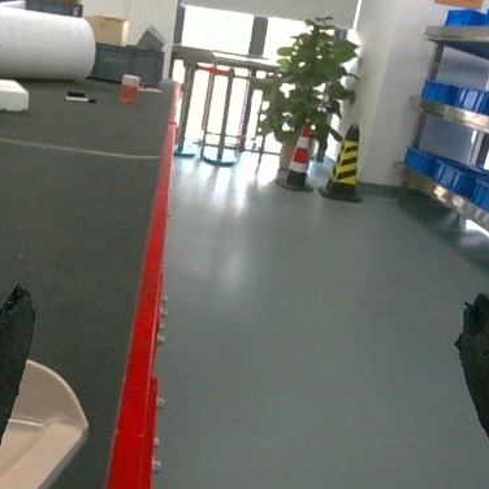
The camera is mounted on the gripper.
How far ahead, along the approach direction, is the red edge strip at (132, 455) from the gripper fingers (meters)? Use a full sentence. The along-axis distance from the fingertips to the red edge strip at (132, 455) works out to 0.125m.
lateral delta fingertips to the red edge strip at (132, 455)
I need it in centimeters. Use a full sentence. In the left-right direction, the red edge strip at (132, 455) is displaced from the claw by 5.4cm left.
